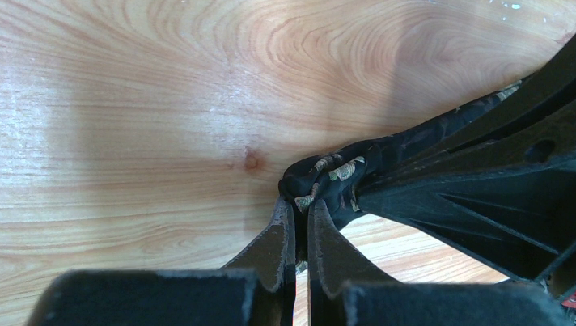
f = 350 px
Q: Which is nearest the camera out of the small wad @ (328,174) and the point at (10,167)? Use a full sentence.
A: Of the small wad @ (328,174) and the point at (10,167), the shallower in depth is the point at (10,167).
Q: Is the point at (435,128) less than 10 cm away from where the picture was taken?
A: No
Q: the point at (120,239) vs the point at (331,115), which is further away
Use a full sentence.
A: Of the point at (120,239) and the point at (331,115), the one farther from the camera is the point at (331,115).
Q: Need depth of the point at (22,285) from the camera. Use a full sentence.
A: The point at (22,285) has a depth from the camera of 12.2 cm.
